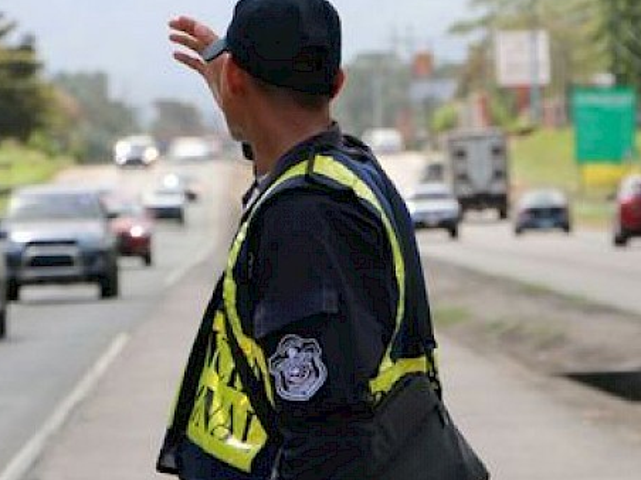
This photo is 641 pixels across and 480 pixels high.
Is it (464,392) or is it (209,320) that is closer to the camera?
(209,320)

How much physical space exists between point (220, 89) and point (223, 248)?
2913 inches

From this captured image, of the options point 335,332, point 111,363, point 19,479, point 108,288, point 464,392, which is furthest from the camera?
point 108,288

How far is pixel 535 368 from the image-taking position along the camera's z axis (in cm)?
2580

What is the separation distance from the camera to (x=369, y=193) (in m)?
4.68

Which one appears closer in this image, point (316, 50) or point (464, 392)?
point (316, 50)

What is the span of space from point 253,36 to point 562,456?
39.9 feet

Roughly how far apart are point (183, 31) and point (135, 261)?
6314cm

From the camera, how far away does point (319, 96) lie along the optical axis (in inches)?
189

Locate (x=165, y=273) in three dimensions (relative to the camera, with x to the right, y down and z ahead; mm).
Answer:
(-2962, 649, 56905)

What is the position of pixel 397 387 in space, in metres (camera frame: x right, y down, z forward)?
(0.12, 0.23, 4.70)

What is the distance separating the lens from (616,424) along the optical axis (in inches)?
763

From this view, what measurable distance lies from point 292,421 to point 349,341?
5.9 inches

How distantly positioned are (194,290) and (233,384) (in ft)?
137

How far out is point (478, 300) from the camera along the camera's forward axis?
37.1m

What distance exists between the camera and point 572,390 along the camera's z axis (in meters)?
22.8

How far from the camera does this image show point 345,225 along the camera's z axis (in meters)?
4.61

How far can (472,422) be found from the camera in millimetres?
19260

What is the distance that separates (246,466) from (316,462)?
0.68ft

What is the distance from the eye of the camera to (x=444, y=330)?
107ft

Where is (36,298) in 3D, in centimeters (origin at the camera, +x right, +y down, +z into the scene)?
(-440, 90, 4623)

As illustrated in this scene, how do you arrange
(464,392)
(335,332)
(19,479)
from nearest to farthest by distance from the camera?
(335,332) → (19,479) → (464,392)

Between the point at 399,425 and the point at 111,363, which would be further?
the point at 111,363
